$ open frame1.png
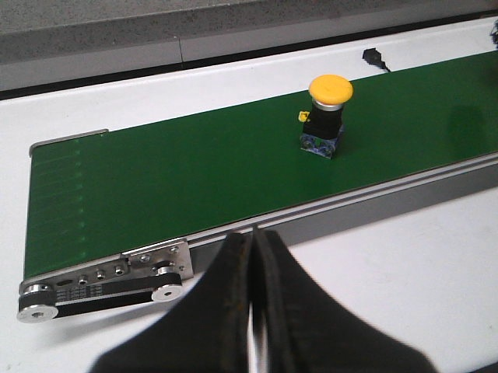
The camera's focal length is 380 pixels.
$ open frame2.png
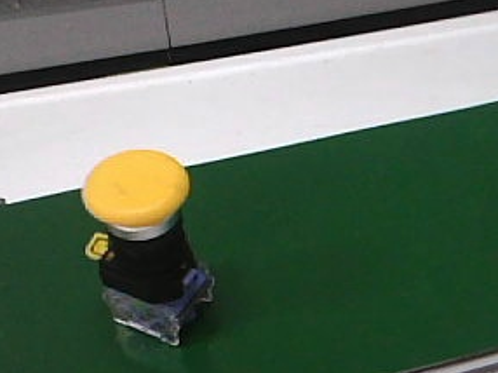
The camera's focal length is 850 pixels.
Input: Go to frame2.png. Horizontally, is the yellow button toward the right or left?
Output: Left.
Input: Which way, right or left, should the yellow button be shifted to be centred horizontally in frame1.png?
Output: Left.
